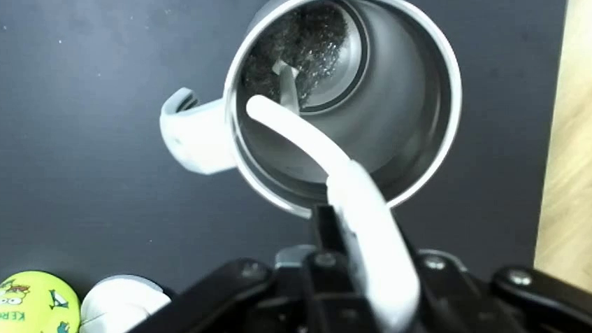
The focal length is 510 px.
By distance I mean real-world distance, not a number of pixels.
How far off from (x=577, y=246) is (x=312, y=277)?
53.31 inches

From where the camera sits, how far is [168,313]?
0.102m

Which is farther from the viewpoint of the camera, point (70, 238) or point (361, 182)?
point (70, 238)

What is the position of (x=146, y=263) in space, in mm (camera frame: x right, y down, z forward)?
(-136, 88, 455)

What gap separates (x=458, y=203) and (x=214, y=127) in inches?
12.06

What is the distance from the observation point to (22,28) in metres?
0.391

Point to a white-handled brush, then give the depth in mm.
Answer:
[349, 180], 160 mm

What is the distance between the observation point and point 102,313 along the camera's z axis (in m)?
0.454

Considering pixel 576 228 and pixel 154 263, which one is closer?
pixel 154 263

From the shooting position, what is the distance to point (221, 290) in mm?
111

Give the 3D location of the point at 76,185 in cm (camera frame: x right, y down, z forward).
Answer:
(-19.0, 1.6, 43.0)

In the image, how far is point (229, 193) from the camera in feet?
1.434

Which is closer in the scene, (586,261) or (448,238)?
(448,238)

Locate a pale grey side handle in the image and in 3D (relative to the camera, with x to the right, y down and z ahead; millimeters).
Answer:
[198,137], at (-38, -11, 196)

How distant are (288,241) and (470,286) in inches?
13.25

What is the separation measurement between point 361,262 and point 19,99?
0.375 m

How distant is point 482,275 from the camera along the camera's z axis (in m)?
0.466

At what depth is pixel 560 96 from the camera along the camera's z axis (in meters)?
1.181

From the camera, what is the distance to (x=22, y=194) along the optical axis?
0.431m
